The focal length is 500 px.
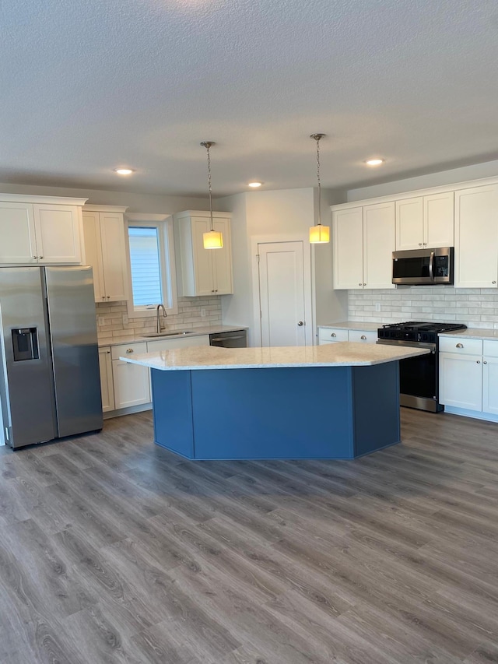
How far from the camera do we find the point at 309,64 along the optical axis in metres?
2.59

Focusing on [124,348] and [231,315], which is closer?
[124,348]

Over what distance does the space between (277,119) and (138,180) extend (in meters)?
2.42

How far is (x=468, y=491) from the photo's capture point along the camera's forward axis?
3.45 metres

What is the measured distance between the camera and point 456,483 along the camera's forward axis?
359 cm

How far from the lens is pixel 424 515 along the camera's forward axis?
10.3 feet

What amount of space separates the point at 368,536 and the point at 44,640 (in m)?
1.77

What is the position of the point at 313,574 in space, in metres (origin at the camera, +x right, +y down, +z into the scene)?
(0.34, 1.26, 2.58)

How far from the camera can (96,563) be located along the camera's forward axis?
277 cm

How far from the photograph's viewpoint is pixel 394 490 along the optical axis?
3.52m

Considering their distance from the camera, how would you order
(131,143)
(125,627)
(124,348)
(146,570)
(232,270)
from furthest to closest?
(232,270) > (124,348) > (131,143) > (146,570) > (125,627)

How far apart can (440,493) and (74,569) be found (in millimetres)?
2410

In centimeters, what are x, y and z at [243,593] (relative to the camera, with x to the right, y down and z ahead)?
(-2, 129, 245)

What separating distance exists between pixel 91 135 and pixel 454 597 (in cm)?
368

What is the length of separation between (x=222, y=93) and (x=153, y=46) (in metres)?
0.67

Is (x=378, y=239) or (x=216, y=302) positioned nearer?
(x=378, y=239)

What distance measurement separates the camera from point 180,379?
4.22m

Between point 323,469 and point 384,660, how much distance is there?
1.98 meters

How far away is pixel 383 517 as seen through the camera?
3.14 meters

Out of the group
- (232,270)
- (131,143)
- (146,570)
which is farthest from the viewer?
(232,270)

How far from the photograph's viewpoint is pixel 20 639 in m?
2.20

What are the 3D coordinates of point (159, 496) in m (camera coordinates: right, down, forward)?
(-0.64, 1.19, 3.60)

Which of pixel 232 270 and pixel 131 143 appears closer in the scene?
pixel 131 143
